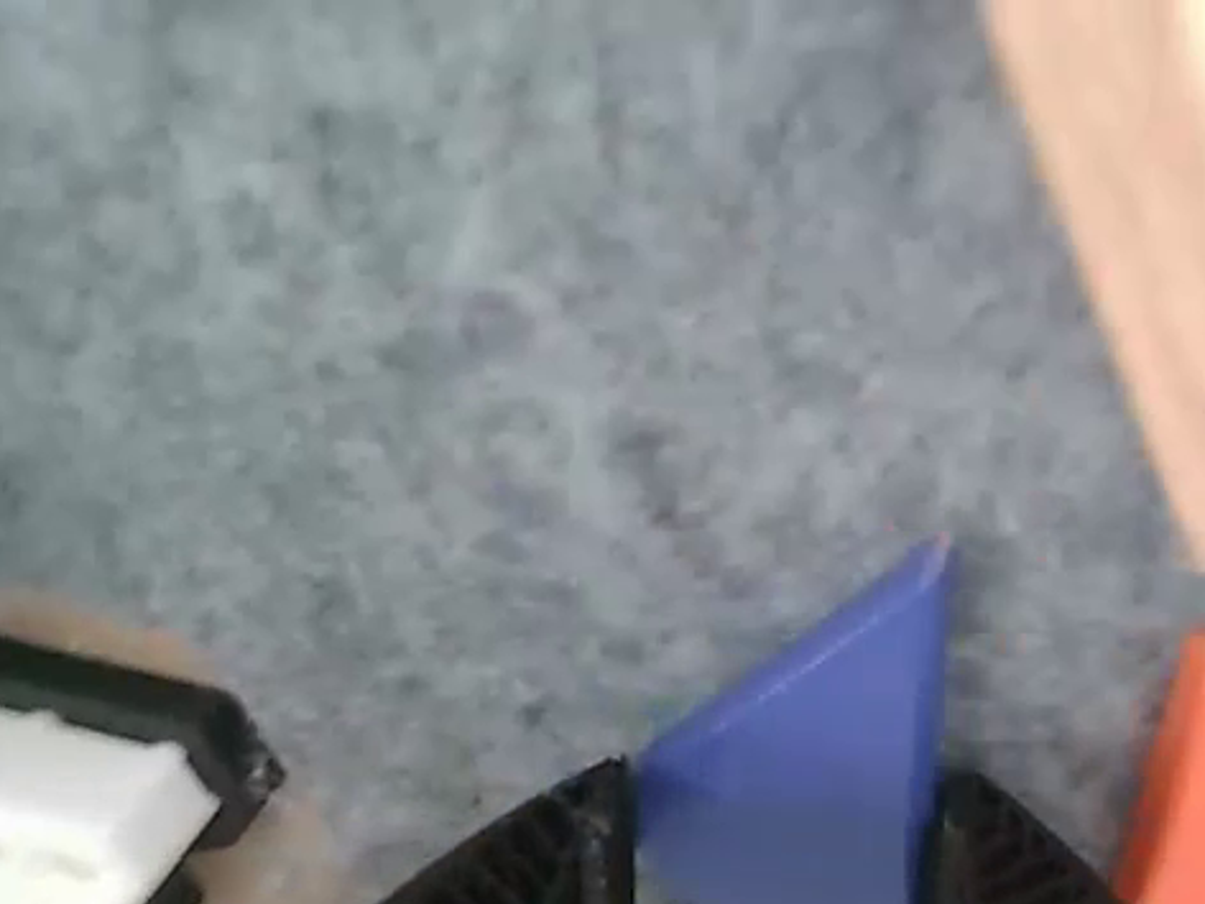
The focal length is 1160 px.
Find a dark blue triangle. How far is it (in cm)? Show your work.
Position in the image: (808, 780)
Opposite edges: (639, 791), (929, 813)
Span in pixels = √((929 − 639)² + (813 − 791)²) = 291 px
Actual span ≈ 3.1 cm
Depth = focal length × actual span ÷ span in pixels = 1160 × 3.1 ÷ 291 = 12.4 cm
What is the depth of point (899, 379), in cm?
10.1
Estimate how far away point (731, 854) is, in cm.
12.5
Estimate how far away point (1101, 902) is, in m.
0.102
